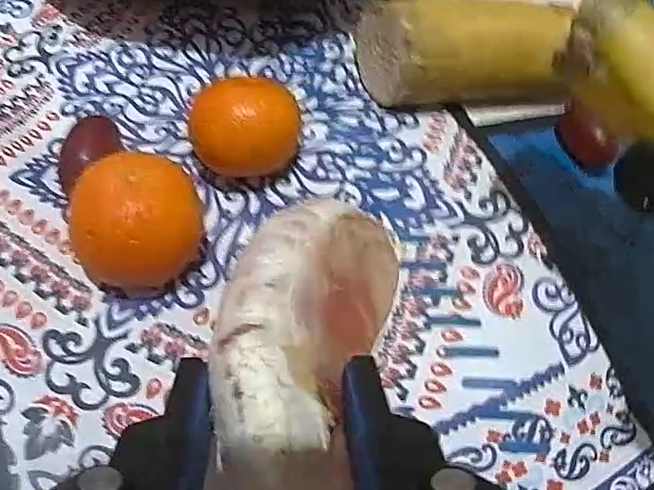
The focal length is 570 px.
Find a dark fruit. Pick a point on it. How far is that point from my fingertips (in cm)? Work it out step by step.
Where the fingertips would meet: pixel (283, 378), depth ≈ 13.1 cm
Dark fruit: pixel (94, 136), depth ≈ 16.3 cm
Forward = object depth − fingertip depth = 16.3 − 13.1 = 3.2 cm
Right of the fingertips ≈ -5.7 cm
Down from the fingertips ≈ -6.3 cm
Total distance = √(forward² + right² + down²) = √(3.2² + (-5.7)² + (-6.3)²) = 9.1 cm
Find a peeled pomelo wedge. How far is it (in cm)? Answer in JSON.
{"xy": [310, 290], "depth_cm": 12.2}
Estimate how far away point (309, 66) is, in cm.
19.9
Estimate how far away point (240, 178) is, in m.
0.174
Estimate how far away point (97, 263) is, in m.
0.141
